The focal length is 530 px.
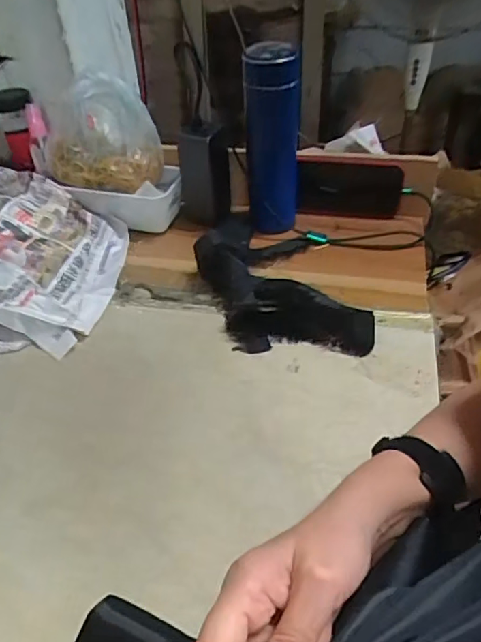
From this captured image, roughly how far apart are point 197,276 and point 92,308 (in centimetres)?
12.9

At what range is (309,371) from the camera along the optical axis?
544mm

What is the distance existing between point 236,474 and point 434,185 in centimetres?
46.0

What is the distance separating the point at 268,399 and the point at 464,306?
0.312 meters

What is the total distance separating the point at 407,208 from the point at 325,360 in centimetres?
26.5

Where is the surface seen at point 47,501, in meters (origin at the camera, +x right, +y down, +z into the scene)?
(-0.165, 0.154, 0.454)

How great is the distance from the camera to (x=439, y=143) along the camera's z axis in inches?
74.35

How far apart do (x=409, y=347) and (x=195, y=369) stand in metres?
0.225

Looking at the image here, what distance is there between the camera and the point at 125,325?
0.605 m

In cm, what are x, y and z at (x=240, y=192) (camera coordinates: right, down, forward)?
(0.0, -18.0, 74.0)

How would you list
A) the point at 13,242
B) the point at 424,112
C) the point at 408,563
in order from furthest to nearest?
the point at 424,112 > the point at 13,242 > the point at 408,563

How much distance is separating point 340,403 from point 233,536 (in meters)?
0.162

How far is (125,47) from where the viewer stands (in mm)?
808

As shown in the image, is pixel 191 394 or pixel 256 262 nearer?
pixel 191 394

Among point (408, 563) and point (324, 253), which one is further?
point (324, 253)

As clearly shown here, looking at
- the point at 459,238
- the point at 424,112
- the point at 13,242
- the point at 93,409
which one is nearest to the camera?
the point at 93,409

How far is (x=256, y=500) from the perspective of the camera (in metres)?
0.450

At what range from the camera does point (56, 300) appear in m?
0.598

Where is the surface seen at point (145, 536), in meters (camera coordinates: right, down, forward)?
(-0.077, 0.173, 0.428)

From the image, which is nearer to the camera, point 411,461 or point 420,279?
point 411,461

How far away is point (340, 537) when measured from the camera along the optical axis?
0.275m

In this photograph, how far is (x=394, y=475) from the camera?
1.106 ft

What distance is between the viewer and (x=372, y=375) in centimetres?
53.3
